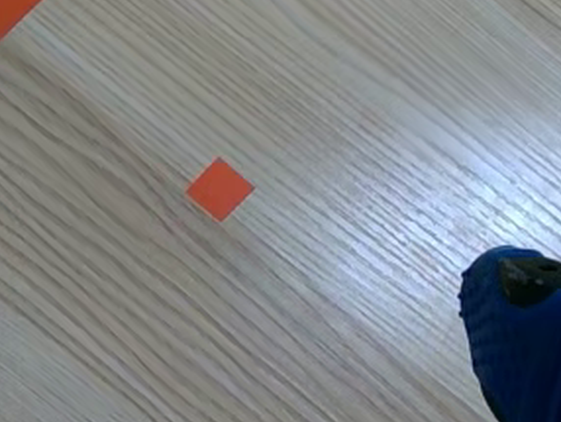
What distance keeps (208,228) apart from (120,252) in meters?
0.036

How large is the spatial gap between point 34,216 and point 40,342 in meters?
0.049

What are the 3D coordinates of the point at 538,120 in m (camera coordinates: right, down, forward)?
(0.114, -0.040, 0.341)

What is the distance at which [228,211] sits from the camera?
0.310m

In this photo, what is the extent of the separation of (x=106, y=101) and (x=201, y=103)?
0.038 metres

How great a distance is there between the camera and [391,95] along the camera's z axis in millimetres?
334

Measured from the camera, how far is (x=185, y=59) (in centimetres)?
32.5

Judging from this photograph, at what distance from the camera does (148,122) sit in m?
0.315

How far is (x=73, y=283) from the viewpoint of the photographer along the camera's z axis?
0.293m

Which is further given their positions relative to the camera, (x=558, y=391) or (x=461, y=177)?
(x=461, y=177)

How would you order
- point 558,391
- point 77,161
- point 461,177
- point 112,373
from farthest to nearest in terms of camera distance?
point 461,177
point 77,161
point 112,373
point 558,391

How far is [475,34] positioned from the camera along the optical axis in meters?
0.349

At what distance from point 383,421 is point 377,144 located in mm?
114

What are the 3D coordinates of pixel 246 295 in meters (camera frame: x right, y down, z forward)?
(-0.013, 0.033, 0.301)

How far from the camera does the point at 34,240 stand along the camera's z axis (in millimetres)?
295

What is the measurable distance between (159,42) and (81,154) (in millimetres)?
59

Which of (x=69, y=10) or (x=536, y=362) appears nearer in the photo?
(x=536, y=362)

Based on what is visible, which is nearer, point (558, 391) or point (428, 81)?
point (558, 391)

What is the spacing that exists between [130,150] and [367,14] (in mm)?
121

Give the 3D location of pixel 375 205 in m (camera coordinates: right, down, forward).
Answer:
(0.039, -0.002, 0.319)

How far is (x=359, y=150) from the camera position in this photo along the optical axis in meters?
0.325

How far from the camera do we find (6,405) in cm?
27.7

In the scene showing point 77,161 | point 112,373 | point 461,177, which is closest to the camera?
point 112,373
